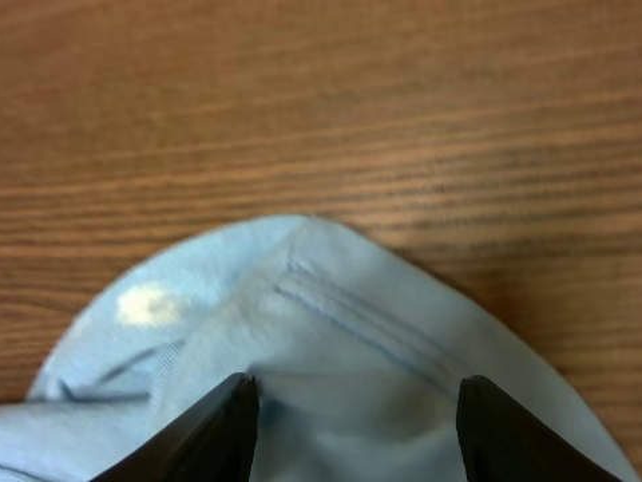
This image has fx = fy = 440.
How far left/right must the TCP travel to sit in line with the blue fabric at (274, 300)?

I'd say 22 millimetres left.

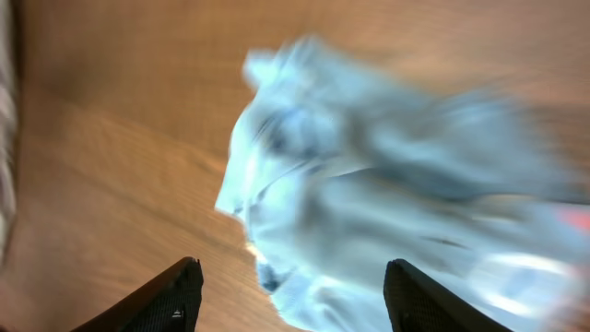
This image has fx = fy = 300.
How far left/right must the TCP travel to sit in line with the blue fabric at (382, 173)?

I'd say 61 millimetres right.

